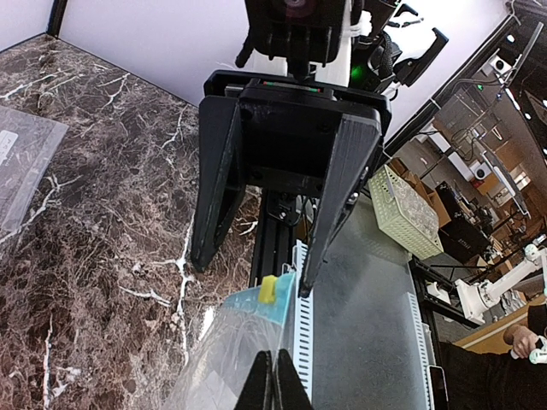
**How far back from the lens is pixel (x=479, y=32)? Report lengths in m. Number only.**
0.506

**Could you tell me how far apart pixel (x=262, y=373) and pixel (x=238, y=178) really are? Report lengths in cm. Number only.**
10.7

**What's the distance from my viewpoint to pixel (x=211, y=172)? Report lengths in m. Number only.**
0.123

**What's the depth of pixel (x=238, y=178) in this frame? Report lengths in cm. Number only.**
16.0

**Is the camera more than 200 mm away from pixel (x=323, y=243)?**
nope

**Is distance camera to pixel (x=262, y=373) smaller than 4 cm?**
nope

